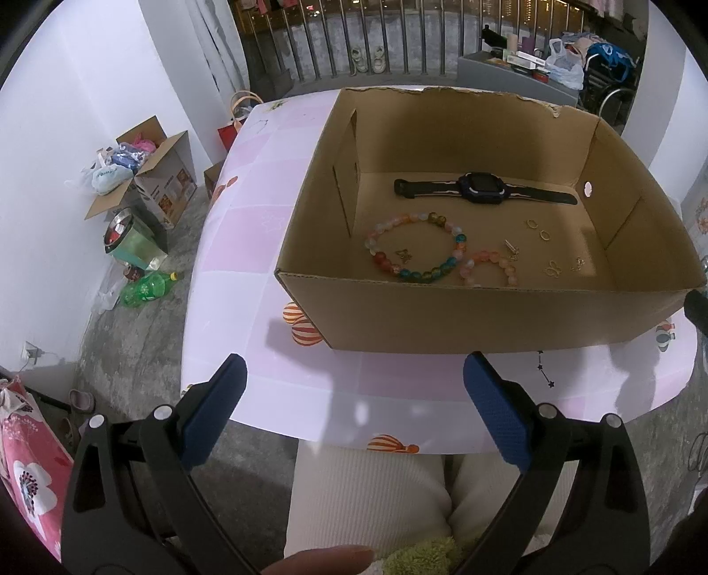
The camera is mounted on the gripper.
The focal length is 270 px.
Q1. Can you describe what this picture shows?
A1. Two gripper arms reach toward a table with a pale pink patterned cover, where a cardboard box holds a black watch, beaded bracelets and small pieces of jewellery.

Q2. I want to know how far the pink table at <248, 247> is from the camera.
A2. 278 millimeters.

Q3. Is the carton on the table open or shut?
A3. It is open at the top.

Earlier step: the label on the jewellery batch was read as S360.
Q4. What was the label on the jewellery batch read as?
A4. S360

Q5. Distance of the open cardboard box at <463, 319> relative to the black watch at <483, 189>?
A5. 193 millimeters.

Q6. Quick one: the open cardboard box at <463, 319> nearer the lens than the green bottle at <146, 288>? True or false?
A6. True.

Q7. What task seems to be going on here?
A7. Sorting or packing jewellery

